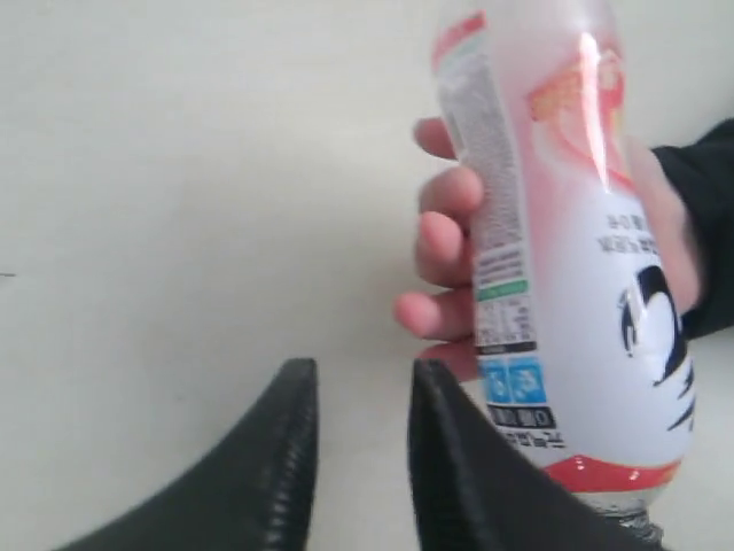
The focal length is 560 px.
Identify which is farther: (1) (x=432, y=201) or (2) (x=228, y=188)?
(2) (x=228, y=188)

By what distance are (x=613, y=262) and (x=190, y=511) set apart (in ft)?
0.37

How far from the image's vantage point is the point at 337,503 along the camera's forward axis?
274 millimetres

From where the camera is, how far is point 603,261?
0.455ft

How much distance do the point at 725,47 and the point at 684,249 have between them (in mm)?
245

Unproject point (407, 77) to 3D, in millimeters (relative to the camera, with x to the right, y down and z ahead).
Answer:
(26, -105, 344)

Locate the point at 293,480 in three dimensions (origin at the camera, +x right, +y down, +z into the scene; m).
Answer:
(-0.011, 0.035, 0.087)

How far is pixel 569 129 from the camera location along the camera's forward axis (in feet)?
0.47

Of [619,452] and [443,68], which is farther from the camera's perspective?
[443,68]

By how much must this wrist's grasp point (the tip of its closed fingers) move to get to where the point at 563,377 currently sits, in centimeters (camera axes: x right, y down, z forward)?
(4.7, 0.0, 2.0)

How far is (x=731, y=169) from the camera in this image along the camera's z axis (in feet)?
0.75

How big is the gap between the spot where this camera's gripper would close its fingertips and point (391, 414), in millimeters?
178

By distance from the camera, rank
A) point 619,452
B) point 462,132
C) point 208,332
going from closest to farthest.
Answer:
point 619,452 < point 462,132 < point 208,332

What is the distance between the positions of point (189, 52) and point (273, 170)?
0.09m

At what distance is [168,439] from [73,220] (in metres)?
0.12

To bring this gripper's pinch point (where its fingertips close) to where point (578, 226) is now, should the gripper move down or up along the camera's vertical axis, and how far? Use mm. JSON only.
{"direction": "up", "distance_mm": 38}

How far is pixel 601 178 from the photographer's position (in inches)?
5.59

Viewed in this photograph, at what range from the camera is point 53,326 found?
0.910 ft

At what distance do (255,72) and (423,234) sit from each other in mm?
207

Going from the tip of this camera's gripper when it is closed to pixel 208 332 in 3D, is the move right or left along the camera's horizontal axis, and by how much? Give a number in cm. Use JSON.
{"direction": "left", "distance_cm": 8.1}

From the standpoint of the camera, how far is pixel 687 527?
0.29m

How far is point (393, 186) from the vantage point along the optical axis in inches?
12.72

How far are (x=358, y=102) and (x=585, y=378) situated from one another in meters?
0.24

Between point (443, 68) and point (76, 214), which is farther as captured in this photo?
point (76, 214)

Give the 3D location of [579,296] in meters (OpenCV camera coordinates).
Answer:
(0.053, 0.012, 0.139)

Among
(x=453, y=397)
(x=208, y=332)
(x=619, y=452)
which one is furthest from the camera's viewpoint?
(x=208, y=332)

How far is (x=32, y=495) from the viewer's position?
0.845 feet
